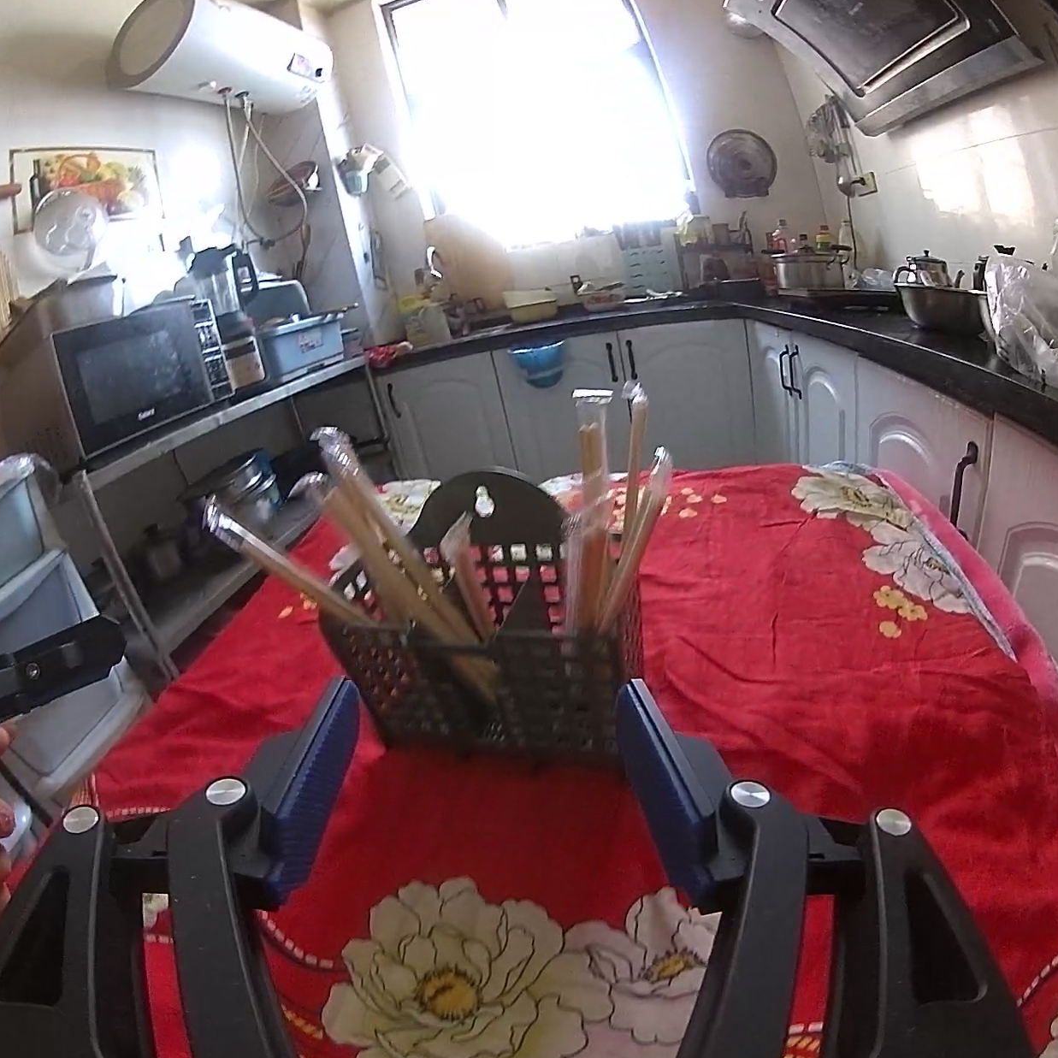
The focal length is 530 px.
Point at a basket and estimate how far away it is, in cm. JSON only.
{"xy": [560, 678], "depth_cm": 25.6}
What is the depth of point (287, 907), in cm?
23.3
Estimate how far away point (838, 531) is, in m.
0.422
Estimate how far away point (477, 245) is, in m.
1.922
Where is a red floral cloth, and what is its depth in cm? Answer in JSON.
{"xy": [489, 937], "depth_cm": 20.5}
